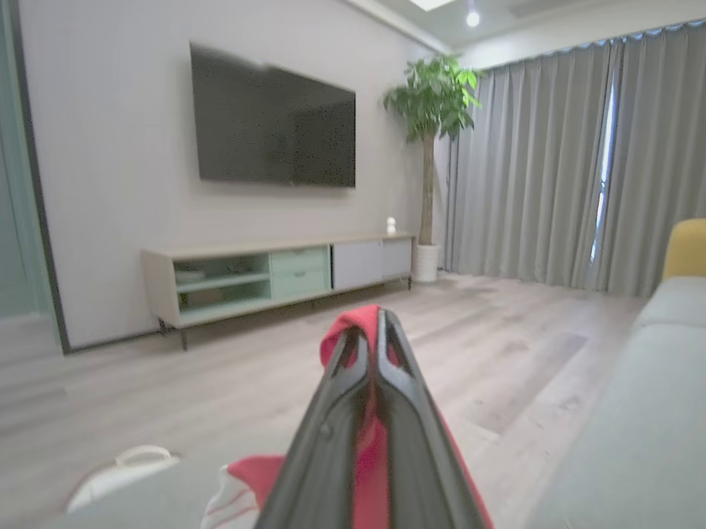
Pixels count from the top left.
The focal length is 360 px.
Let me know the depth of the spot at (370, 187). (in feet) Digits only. 10.2
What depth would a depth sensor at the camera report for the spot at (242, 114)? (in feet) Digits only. 7.3
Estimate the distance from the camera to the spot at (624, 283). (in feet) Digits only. 9.5
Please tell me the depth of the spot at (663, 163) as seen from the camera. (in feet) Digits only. 8.7
